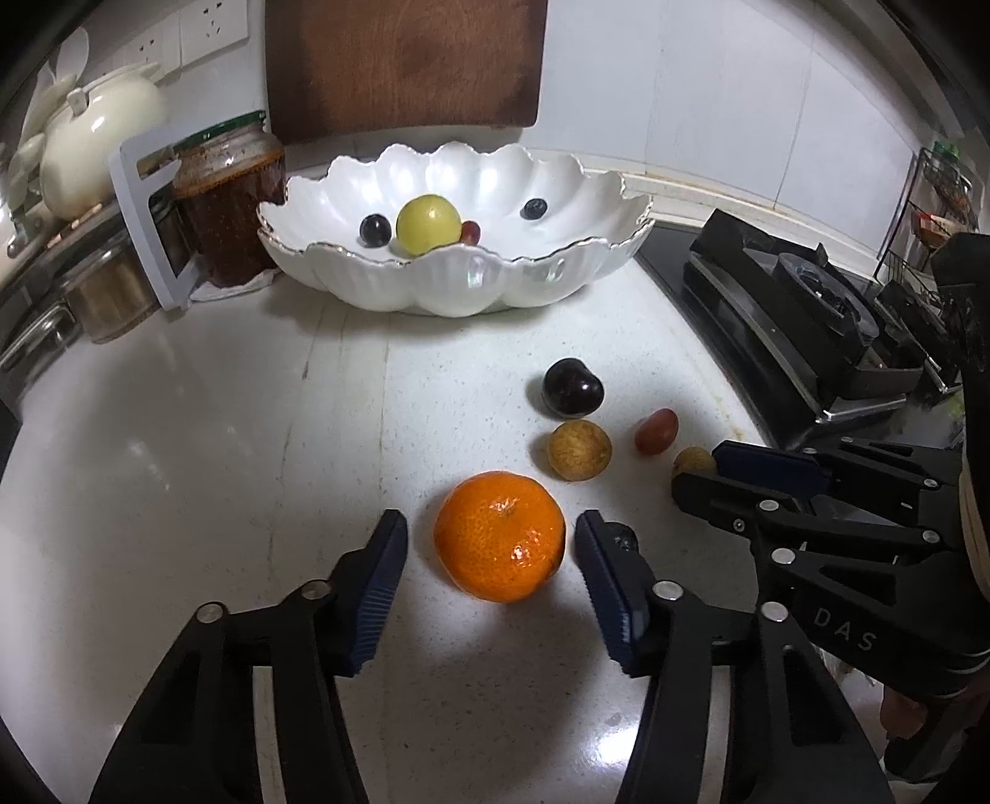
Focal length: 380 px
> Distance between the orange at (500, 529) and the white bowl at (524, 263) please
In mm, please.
Best guess: 116mm.
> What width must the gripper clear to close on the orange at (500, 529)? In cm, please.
I'd estimate 4.2cm.
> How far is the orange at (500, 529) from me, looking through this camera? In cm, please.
About 11.2cm from the camera.
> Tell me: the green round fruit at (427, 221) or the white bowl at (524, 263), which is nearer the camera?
The white bowl, it seems.
